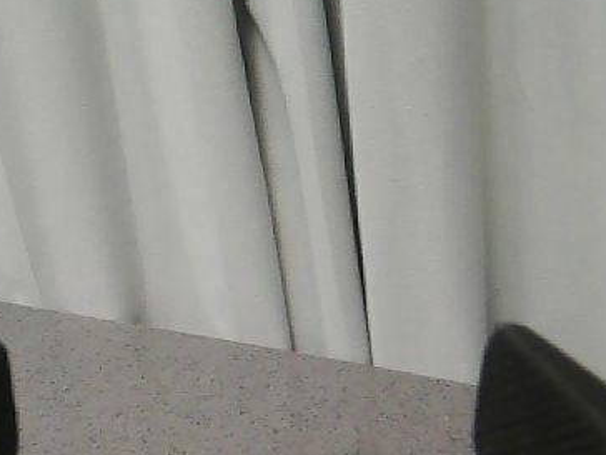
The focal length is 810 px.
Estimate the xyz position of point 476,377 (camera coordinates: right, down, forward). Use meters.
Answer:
(0.138, 0.119, 0.677)

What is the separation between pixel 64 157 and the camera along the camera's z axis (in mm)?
758

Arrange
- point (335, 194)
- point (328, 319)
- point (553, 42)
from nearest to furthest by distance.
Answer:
point (553, 42) < point (335, 194) < point (328, 319)

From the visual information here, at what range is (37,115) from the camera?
74.7cm

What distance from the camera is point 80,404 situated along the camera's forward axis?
68.4 centimetres

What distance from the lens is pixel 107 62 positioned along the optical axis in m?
0.726

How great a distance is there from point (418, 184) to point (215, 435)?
245 millimetres

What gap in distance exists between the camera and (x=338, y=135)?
0.646m

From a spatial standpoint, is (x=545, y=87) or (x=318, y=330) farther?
(x=318, y=330)

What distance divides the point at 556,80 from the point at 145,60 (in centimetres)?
33.7

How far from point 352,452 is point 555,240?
0.706ft

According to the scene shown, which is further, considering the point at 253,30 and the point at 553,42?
the point at 253,30

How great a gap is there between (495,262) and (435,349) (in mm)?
86

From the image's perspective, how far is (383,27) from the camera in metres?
0.583

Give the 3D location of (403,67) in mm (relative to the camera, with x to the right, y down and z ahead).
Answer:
(73, -116, 591)

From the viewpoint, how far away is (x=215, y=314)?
30.04 inches

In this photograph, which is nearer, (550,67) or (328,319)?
(550,67)

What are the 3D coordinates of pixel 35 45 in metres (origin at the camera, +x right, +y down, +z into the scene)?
(-0.241, -0.164, 0.715)

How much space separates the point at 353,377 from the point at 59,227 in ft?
1.066

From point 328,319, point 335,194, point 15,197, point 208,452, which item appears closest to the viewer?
point 208,452

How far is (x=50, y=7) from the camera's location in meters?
0.697

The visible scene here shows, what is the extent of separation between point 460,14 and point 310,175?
0.565ft

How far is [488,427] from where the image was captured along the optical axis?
0.116 metres
